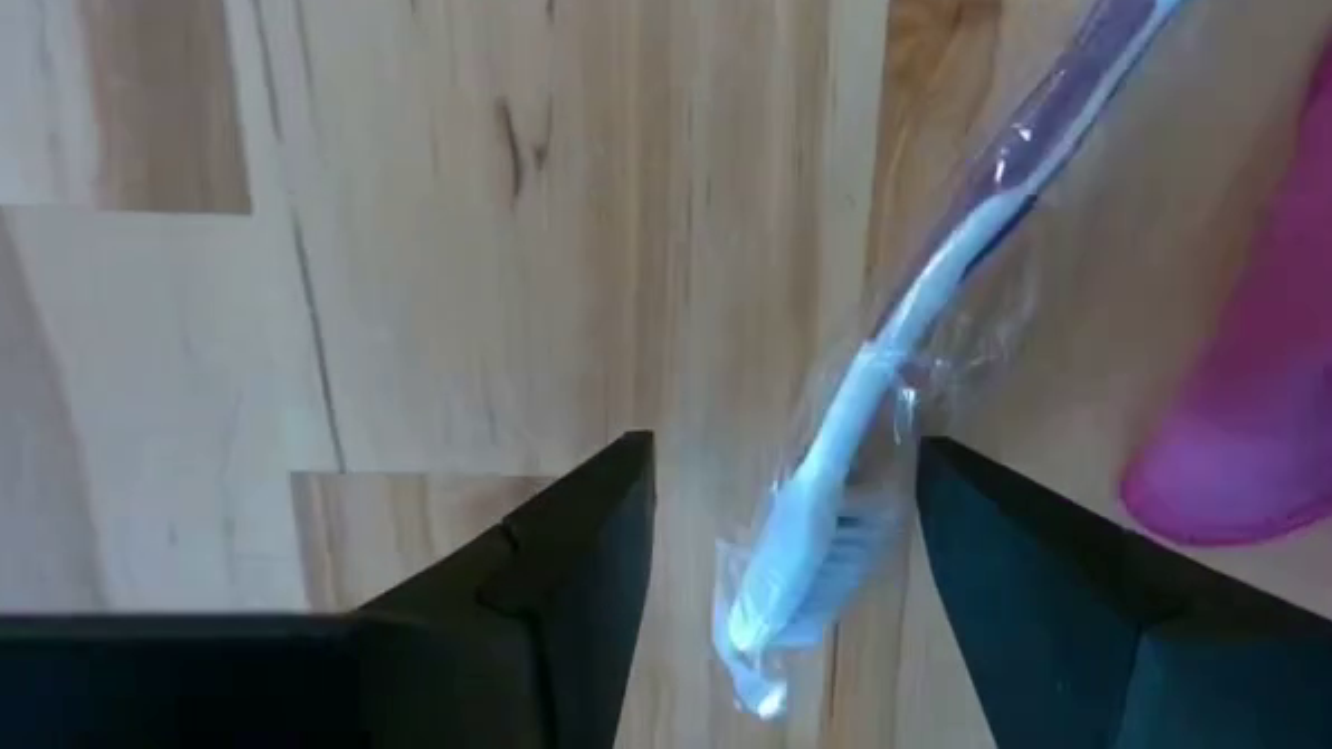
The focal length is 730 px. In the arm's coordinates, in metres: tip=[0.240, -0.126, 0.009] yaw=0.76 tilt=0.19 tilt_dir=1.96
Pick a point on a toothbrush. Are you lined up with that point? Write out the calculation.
Toothbrush: at (821, 537)
Spot straight below the gripper: (787, 480)
Offset right in the picture ≈ 0.005 m
Offset up in the picture ≈ -0.009 m
Picture right, in the arm's axes = (cos(yaw), sin(yaw)) = (cos(0.76), sin(0.76)) = (0.725, 0.689)
Picture up, in the arm's axes = (-sin(yaw), cos(yaw)) = (-0.689, 0.725)
Move = offset right · picture right + offset up · picture up = 0.005 · (0.725, 0.689) + (-0.009) · (-0.689, 0.725) = (0.010, -0.003) m
New position = tip + move = (0.240, -0.126) + (0.010, -0.003) = (0.250, -0.129) m
Length of the move = √(0.010² + (-0.003)²) = 0.010 m
Lined up (within 0.02 m)? 0.010 < 0.02, so yes
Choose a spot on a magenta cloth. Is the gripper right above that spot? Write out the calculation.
Magenta cloth: at (1299, 416)
Spot straight below the gripper: (787, 480)
Offset right in the picture ≈ 0.061 m
Offset up in the picture ≈ 0.014 m
Picture right, in the arm's axes = (cos(yaw), sin(yaw)) = (cos(0.76), sin(0.76)) = (0.725, 0.689)
Picture up, in the arm's axes = (-sin(yaw), cos(yaw)) = (-0.689, 0.725)
Move = offset right · picture right + offset up · picture up = 0.061 · (0.725, 0.689) + 0.014 · (-0.689, 0.725) = (0.035, 0.052) m
New position = tip + move = (0.240, -0.126) + (0.035, 0.052) = (0.275, -0.074) m
Length of the move = √(0.035² + 0.052²) = 0.063 m
Lined up (within 0.02 m)? 0.063 ≥ 0.02, so no
